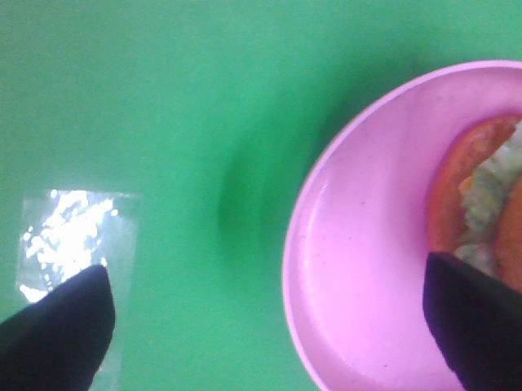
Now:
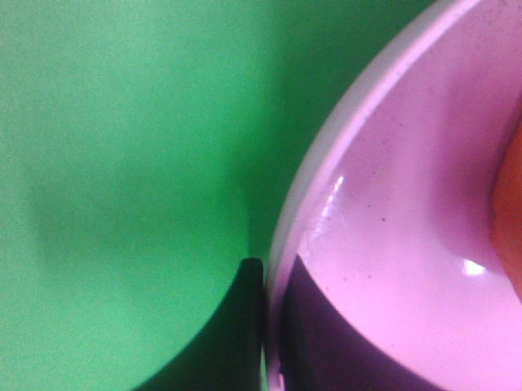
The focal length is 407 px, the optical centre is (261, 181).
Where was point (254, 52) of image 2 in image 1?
[313, 113]
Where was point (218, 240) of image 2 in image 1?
[278, 210]
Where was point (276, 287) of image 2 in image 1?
on the gripper
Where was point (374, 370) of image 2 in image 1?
on the gripper
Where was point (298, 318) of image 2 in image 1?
on the gripper
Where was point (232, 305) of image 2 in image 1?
on the gripper
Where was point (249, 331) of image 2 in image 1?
on the gripper
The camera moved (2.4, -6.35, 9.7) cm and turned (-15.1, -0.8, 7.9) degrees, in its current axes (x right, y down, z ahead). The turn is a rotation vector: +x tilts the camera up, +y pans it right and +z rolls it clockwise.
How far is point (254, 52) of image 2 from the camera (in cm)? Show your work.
In image 1: (313, 113)
Lens distortion: small
With the camera's turn undone = (313, 113) rotated by (15.1, 0.8, -7.9) degrees = (305, -13)
Shift in y = -13 − 52 = -65 px
Pixels from centre = -13 − 181 = -194 px
Depth = (focal length × move down − pixels from centre × move ahead) / shift = (407 × (-6.35) − (-194) × 9.7) / (-65) = (-2584.45 − (-1881.8)) / (-65) = -702.65 / (-65) = 10.8 cm
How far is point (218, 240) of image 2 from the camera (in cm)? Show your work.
In image 1: (278, 210)
Lens distortion: small
With the camera's turn undone = (278, 210) rotated by (15.1, 0.8, -7.9) degrees = (280, 99)
Shift in y = 99 − 240 = -141 px
Pixels from centre = 99 − 181 = -82 px
Depth = (focal length × move down − pixels from centre × move ahead) / shift = (407 × (-6.35) − (-82) × 9.7) / (-141) = (-2584.45 − (-795.4)) / (-141) = -1789.05 / (-141) = 12.7 cm
